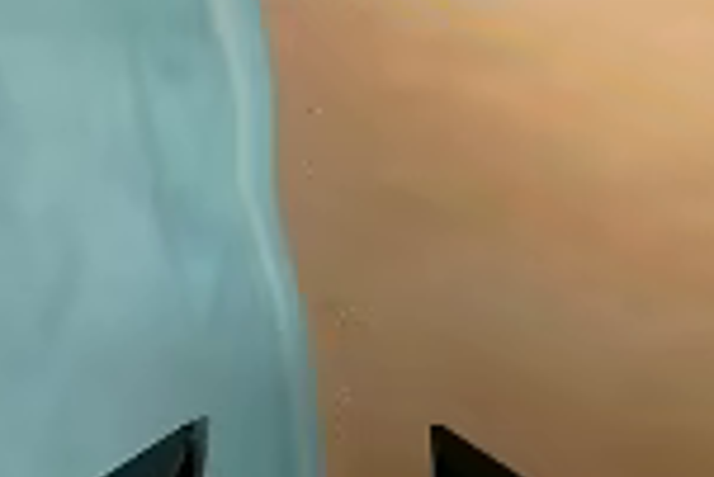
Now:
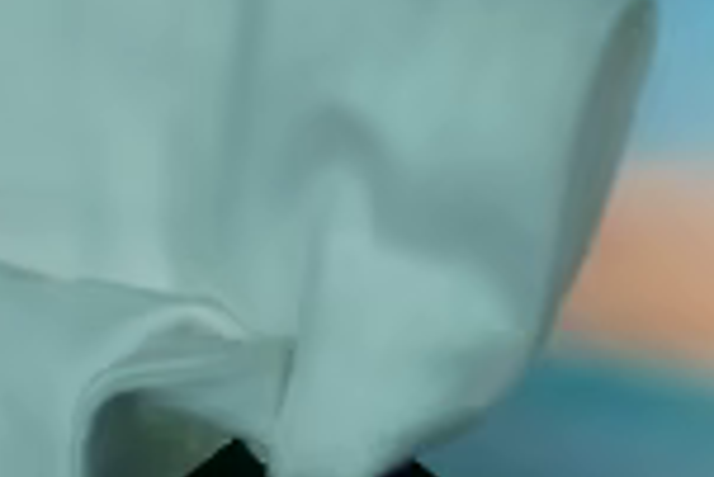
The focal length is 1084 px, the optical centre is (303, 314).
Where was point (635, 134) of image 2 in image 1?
out of view
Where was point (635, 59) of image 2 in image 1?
out of view
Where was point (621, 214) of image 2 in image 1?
out of view
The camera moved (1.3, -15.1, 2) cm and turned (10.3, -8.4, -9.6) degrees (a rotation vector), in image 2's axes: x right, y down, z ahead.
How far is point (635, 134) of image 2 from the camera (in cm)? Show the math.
Match in image 1: out of view, so can't triangulate
Depth ≈ 15.4 cm
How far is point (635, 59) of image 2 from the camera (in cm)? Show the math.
Match in image 1: out of view, so can't triangulate
Depth ≈ 15.1 cm
